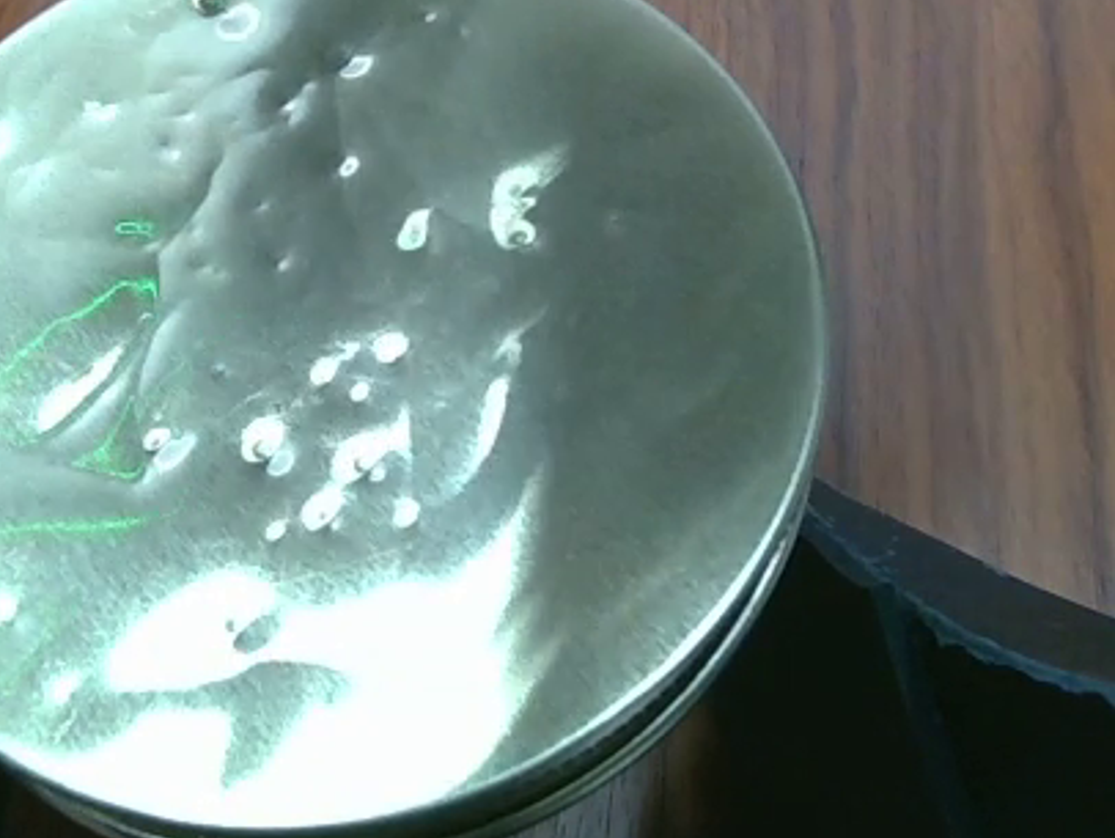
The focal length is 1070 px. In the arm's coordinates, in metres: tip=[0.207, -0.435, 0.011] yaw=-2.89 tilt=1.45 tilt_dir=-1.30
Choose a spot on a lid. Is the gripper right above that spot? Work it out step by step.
Lid: at (322, 342)
Going straight down, the gripper lands at: (381, 438)
Gap right in the picture ~ 0.005 m, after correcting for the viewing angle (in raw pixels, the point is left of the landing spot)
Gap up in the picture ~ -0.023 m, after correcting for the viewing angle (in raw pixels, the point is above the landing spot)
Picture right, in the arm's axes = (cos(yaw), sin(yaw)) = (cos(-2.89), sin(-2.89)) = (-0.969, -0.249)
Picture up, in the arm's axes = (-sin(yaw), cos(yaw)) = (0.249, -0.969)
Move = gap right * picture right + gap up * picture up = 0.005 * (-0.969, -0.249) + (-0.023) * (0.249, -0.969) = (-0.011, 0.021) m
Target = tip + move = (0.207, -0.435) + (-0.011, 0.021) = (0.196, -0.414) m
Distance to move = sqrt((-0.011)**2 + 0.021**2) = 0.024 m
Lined up (within 0.02 m)? 0.024 >= 0.02, so no
